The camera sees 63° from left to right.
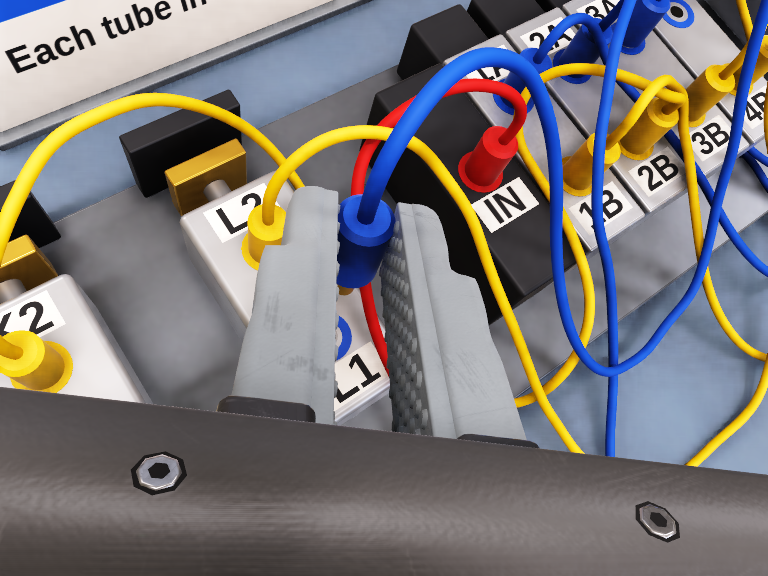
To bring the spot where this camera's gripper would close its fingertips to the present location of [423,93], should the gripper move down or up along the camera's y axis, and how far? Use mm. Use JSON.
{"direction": "up", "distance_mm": 24}

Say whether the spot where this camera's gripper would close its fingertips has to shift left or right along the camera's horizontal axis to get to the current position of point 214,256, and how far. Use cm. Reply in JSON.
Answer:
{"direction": "left", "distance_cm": 5.6}

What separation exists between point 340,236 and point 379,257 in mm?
12

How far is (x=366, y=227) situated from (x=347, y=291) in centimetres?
3.4

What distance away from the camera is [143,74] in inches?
11.77

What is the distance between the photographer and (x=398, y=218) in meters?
0.14

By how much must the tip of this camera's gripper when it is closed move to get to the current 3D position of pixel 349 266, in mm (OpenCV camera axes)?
(-2, 8, -2)

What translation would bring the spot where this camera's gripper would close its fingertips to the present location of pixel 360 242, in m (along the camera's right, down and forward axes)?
(0.001, 0.003, -0.012)

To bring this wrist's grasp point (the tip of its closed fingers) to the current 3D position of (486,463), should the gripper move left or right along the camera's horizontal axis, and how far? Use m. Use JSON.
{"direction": "right", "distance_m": 0.017}

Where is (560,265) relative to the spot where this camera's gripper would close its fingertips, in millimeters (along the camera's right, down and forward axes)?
(67, 6, 64)

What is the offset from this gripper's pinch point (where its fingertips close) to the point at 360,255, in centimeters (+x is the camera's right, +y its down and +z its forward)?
(0.0, 0.6, -0.8)

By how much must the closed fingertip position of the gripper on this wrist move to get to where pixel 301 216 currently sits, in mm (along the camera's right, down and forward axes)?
(-11, -1, -22)

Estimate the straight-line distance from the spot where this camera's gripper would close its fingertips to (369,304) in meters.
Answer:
0.06

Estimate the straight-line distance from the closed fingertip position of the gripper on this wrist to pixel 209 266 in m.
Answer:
0.10

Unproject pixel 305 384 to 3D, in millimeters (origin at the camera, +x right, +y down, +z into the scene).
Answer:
(-11, 14, 89)

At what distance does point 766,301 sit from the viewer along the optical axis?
0.33 m

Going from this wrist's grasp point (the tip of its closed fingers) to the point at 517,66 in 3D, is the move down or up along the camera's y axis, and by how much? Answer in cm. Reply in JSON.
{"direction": "up", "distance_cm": 3.6}

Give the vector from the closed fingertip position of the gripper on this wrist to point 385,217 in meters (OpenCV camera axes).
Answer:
(0.006, -0.002, -0.009)

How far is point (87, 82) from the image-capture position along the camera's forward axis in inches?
11.23
